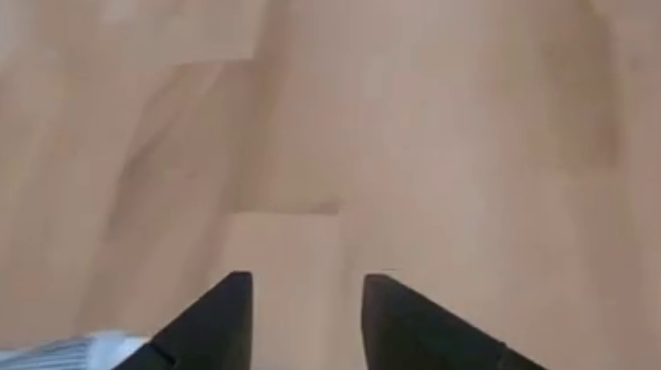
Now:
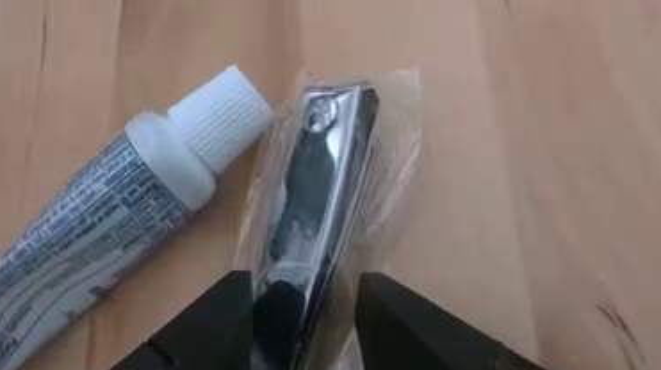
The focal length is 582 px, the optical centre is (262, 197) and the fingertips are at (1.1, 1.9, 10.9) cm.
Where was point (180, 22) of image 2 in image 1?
[147, 239]
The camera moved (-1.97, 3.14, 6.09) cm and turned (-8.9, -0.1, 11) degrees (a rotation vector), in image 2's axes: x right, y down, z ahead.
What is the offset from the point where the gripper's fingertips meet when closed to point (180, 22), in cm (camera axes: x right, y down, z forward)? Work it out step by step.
Match in image 1: (147, 239)
Lens distortion: small
With the camera's turn undone = (147, 239) rotated by (8.9, 0.1, -11) degrees = (150, 170)
Parallax in y = 170 - 22 = 148 px
Pixels from centre = 170 - 197 = -27 px
Depth = (focal length * move down - pixels from centre * move ahead) / parallax = (582 * 3.14 - (-27) * 6.09) / 148 = (1827.48 - (-164.43)) / 148 = 1991.91 / 148 = 13.5 cm
Right of the camera = (x - centre x) * depth / focal length = (180 - 262) * 13.5 / 582 = -1.9 cm
Down from the camera = (y - centre y) * depth / focal length = (22 - 197) * 13.5 / 582 = -4.1 cm
From the fingertips = (right, down, depth) - fingertips = (-1.9, -4.1, 13.5) - (1.1, 1.9, 10.9) = (-3.0, -6.0, 2.6) cm
Would closing now pinch that exact spot? no
